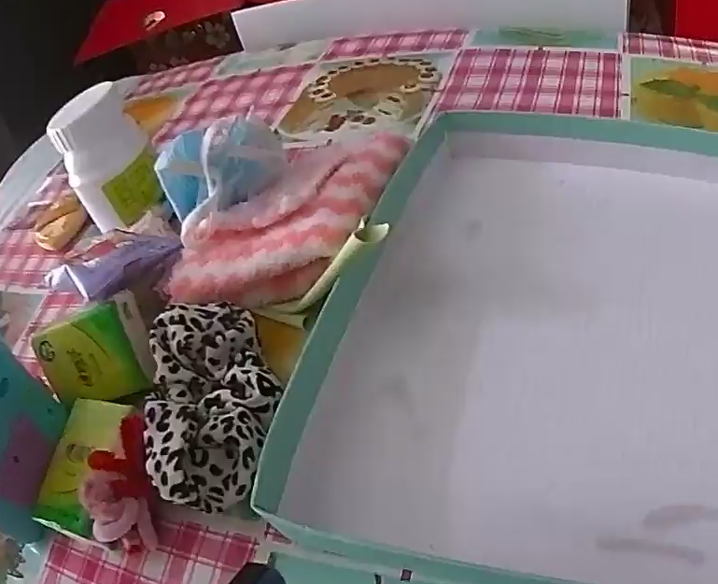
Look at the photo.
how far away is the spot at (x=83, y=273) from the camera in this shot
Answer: Estimated at 10.6 inches.
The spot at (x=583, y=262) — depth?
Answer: 9.6 inches, roughly.
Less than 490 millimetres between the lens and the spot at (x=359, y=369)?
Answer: Yes
